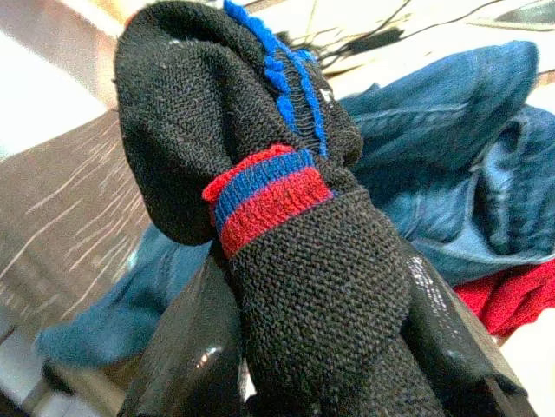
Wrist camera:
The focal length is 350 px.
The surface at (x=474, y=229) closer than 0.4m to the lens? Yes
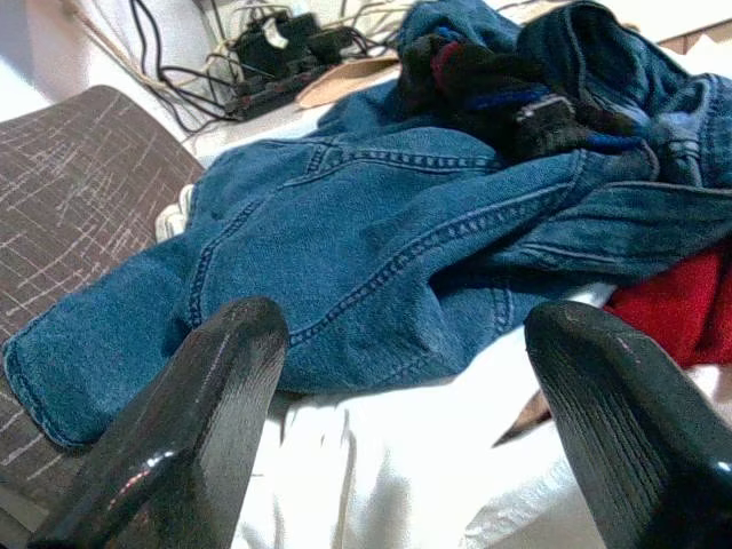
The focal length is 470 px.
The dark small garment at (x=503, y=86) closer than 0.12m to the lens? No
